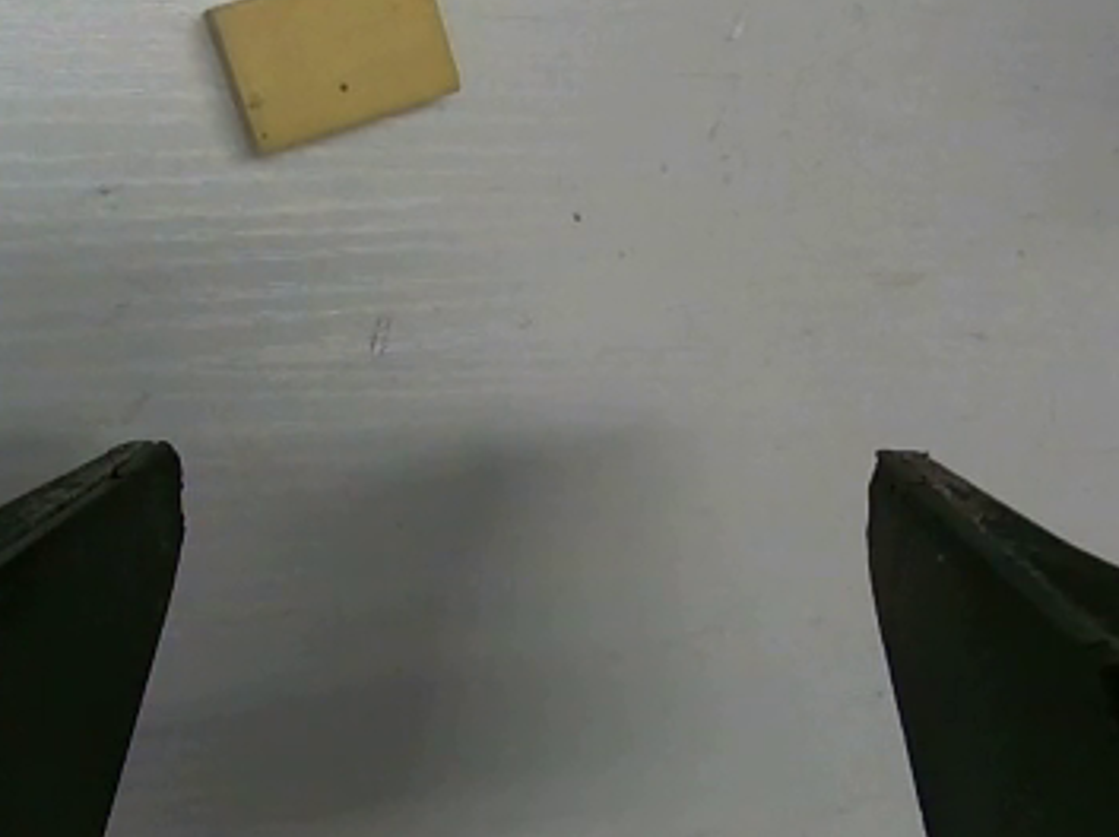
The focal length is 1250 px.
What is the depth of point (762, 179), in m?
0.227
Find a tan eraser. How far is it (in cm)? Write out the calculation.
Pixel: (334, 49)
Endpoints: (230, 85), (443, 21)
Size in the image = √((443 - 230)² + (85 - 21)²) = 222 px
Real size ≈ 3.3 cm
Depth = focal length × real size / size in the image = 1250 × 3.3 / 222 = 18.6 cm
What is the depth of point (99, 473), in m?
0.130
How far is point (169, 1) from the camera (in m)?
0.183
